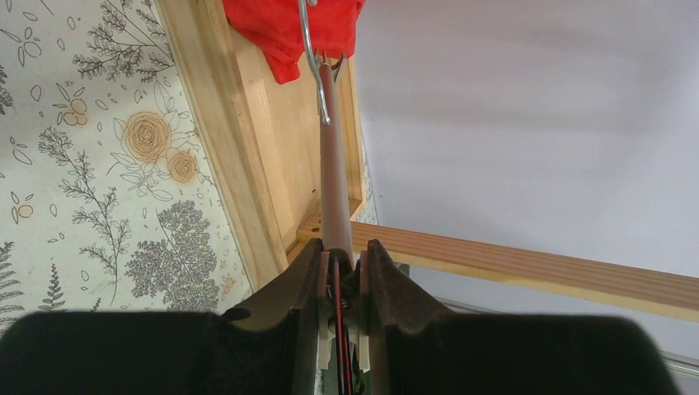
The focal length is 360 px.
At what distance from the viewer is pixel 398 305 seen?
0.265ft

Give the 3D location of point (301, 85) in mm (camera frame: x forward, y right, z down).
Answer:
(443, -62, -144)

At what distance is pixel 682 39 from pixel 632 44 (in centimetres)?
4.6

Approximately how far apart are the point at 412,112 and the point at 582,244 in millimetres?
412

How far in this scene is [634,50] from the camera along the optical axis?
0.44 m

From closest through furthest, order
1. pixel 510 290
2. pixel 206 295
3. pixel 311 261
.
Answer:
1. pixel 311 261
2. pixel 206 295
3. pixel 510 290

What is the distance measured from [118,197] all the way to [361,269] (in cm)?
22.2

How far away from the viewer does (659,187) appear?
541 mm

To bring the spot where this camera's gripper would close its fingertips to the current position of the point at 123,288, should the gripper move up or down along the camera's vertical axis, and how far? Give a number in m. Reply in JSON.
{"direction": "down", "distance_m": 0.048}

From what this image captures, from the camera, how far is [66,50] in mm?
217

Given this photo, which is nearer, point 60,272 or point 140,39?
point 60,272

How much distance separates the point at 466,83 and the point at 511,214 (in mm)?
285

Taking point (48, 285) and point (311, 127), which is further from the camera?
point (311, 127)

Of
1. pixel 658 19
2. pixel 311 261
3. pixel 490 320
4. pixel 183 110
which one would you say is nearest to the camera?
pixel 490 320

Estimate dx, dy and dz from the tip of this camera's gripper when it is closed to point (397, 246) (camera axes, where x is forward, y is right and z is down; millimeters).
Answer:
(280, 59, 36)

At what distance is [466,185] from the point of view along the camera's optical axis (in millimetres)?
685

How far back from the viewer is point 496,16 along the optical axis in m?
0.47

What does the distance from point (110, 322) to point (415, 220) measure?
2.607 ft

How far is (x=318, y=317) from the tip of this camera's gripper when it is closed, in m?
0.04

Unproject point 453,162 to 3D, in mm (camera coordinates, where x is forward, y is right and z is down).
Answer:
(659, 191, -70)

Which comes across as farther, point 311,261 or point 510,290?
point 510,290

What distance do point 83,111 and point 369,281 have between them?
0.23 meters

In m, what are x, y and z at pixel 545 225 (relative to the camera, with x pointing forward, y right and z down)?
(0.672, 0.371, 0.047)

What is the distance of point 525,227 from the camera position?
0.70 metres

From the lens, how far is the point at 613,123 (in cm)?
50.5

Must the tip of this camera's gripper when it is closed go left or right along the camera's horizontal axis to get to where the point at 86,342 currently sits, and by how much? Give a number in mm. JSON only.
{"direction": "left", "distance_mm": 22}

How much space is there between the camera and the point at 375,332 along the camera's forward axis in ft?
0.32
